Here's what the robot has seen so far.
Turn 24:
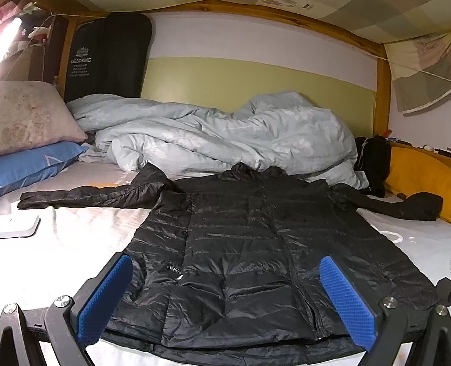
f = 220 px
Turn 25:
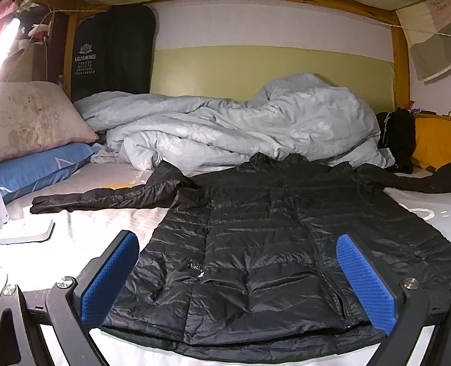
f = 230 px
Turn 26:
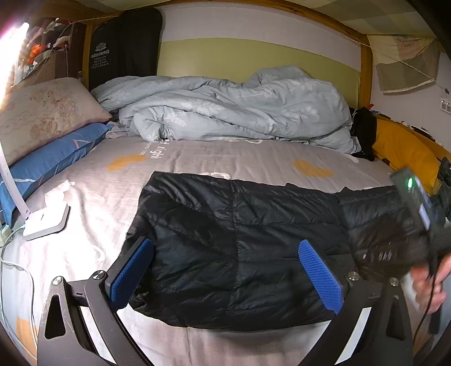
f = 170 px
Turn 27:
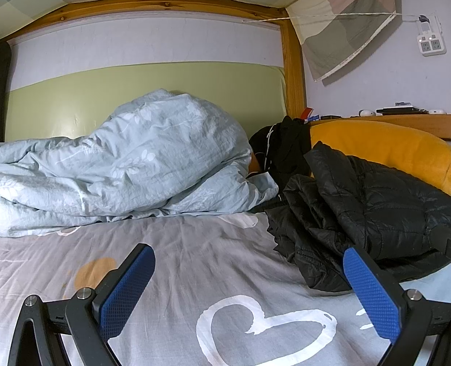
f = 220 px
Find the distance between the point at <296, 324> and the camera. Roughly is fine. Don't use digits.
eighteen centimetres
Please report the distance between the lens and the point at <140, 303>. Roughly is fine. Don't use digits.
twenty-four centimetres
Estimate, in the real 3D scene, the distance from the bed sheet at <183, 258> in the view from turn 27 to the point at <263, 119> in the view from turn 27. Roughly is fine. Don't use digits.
eighty-eight centimetres
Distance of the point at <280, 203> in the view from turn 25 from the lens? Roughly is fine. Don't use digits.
fifty centimetres
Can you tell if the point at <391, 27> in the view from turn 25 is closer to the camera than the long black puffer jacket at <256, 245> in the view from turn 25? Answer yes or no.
no
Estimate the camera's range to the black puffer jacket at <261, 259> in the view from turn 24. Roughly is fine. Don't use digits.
thirty-three centimetres
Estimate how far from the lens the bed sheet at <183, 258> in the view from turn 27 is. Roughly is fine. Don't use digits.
thirty-six centimetres
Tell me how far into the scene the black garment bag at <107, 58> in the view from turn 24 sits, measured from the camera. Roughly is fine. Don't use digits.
ninety-six centimetres
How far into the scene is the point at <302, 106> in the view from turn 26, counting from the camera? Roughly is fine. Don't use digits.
sixty-four centimetres
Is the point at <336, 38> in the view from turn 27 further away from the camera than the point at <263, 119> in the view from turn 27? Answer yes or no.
no
